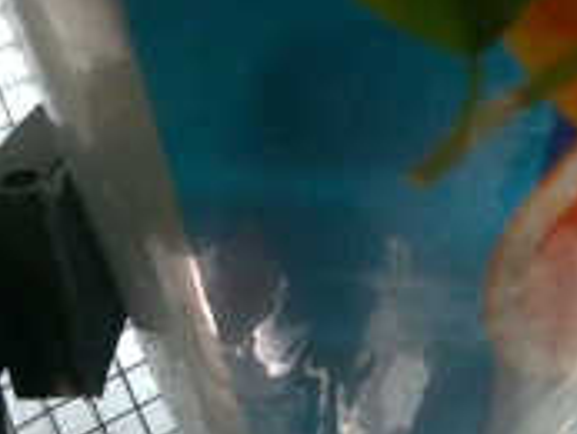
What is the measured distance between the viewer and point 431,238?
61 millimetres

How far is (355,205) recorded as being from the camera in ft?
0.196

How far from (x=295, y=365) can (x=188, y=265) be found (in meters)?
0.016

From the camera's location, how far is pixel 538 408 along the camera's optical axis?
0.080 m

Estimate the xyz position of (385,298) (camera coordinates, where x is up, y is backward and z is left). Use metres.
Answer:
(-0.007, -0.067, -0.009)

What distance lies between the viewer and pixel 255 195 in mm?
61

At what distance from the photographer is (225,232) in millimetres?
64

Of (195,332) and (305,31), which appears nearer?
(305,31)

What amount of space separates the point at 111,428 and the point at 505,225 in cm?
20.7

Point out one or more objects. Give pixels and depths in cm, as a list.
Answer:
- box (375,165): 5.7 cm

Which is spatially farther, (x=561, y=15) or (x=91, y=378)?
(x=91, y=378)

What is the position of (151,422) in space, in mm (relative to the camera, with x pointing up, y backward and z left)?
(-67, -244, 44)

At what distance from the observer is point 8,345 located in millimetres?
86

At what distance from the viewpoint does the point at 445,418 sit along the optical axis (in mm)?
79

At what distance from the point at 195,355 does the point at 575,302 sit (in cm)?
4.0

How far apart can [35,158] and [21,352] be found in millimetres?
22

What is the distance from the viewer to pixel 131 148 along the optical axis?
62mm
